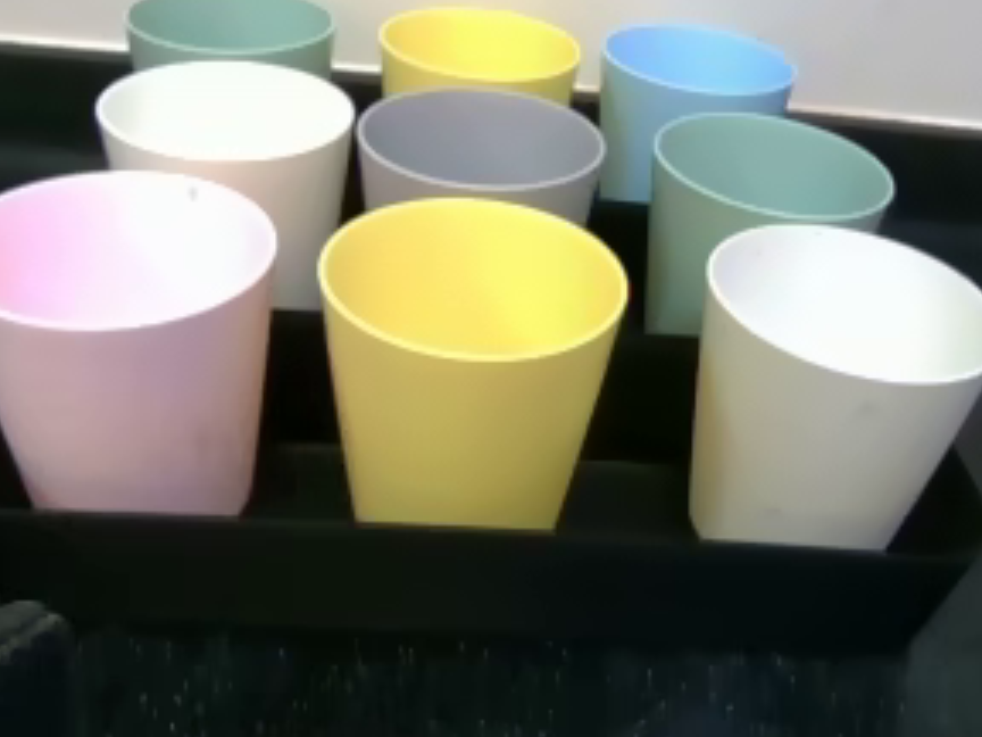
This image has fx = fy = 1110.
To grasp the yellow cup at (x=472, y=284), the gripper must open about 7 cm.
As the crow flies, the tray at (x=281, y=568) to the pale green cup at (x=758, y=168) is 22 cm.
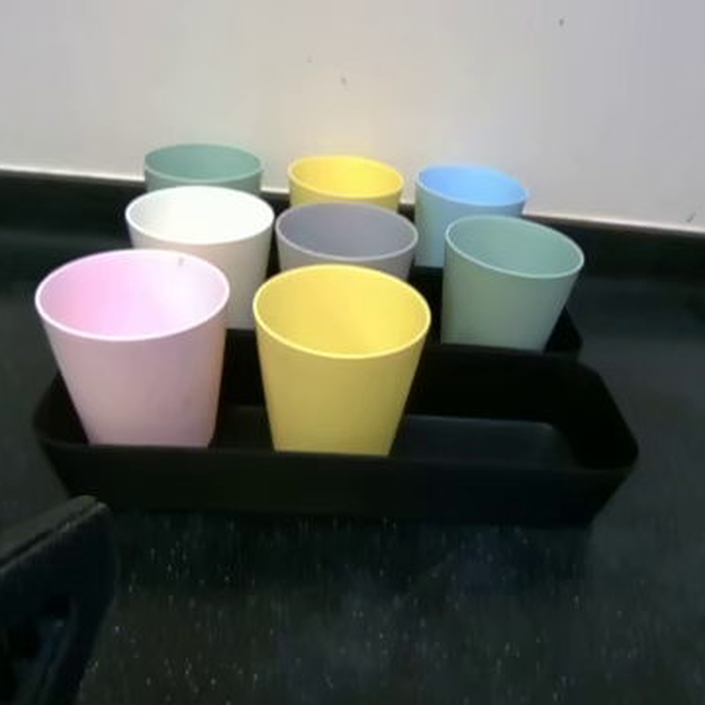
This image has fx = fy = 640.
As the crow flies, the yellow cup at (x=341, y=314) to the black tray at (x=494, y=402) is 10 cm.
